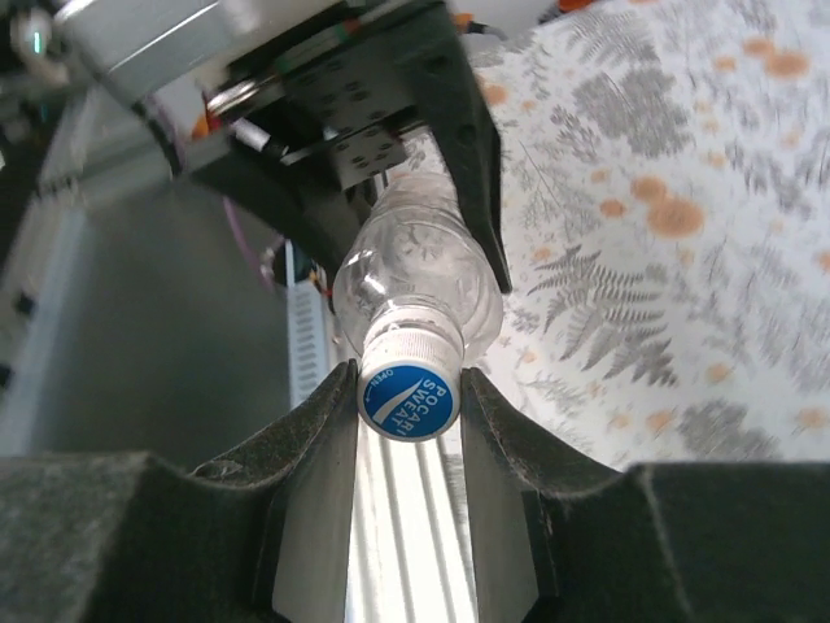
<question>Tell me the move, in the camera's own directions (left/right, up/down, forward/back), that brings the white cap seen at (410,373) to where the bottle seen at (419,310) is. In centimetres, please.</question>
<answer>right 0.2 cm; up 1.6 cm; forward 2.2 cm</answer>
<question>Fingers open to 6 cm. Is the white cap seen at (410,373) narrow enough for them? Write 1 for yes and 0 for no.</question>
<answer>1</answer>
